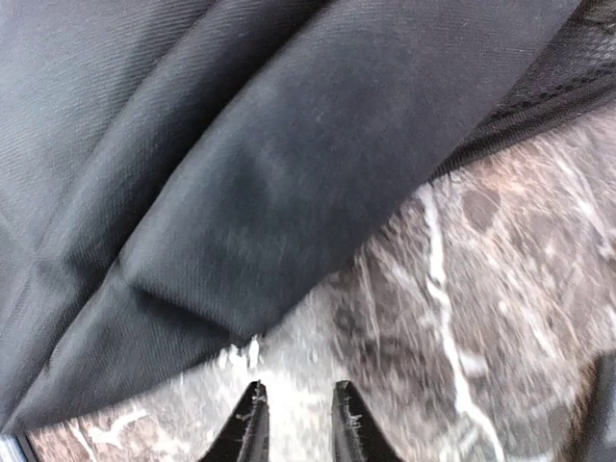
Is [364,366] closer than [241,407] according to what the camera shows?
No

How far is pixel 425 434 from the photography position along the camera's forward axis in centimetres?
10.9

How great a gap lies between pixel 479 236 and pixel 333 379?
0.261 ft

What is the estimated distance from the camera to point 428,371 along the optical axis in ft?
0.368

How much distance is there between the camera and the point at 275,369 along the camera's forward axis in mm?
129

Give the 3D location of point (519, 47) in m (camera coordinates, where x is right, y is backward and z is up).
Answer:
(0.060, -0.066, 0.050)

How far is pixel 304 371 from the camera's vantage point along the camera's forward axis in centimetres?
12.6

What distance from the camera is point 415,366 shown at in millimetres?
114

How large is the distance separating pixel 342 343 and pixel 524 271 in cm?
7.6

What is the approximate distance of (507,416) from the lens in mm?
100

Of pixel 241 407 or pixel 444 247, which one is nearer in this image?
pixel 241 407

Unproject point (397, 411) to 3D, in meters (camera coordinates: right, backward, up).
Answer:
(0.039, -0.114, -0.071)

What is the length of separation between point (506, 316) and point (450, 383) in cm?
3.4

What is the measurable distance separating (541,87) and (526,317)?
0.089 metres

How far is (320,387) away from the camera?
12.3cm

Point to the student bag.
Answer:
[242,145]

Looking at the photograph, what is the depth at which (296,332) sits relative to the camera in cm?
12.8
